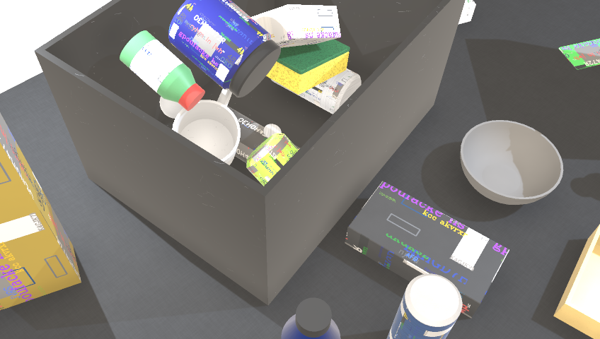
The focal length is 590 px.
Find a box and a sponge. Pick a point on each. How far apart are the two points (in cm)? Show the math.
Box: pixel (425, 244), depth ≈ 69.0 cm
Sponge: pixel (309, 65), depth ≈ 74.5 cm
Offset across the image ≈ 25.6 cm
Depth offset = 74.5 - 69.0 = 5.5 cm
Straight-line distance = √(offset across the image² + depth offset²) = √(25.6² + 5.5²) = 26.2 cm
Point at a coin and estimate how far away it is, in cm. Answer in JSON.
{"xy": [271, 130], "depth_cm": 76.1}
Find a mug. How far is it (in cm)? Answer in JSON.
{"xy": [211, 126], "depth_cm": 76.0}
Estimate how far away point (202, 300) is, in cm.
68.1
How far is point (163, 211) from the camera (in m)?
0.686
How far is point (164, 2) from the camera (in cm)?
72.2
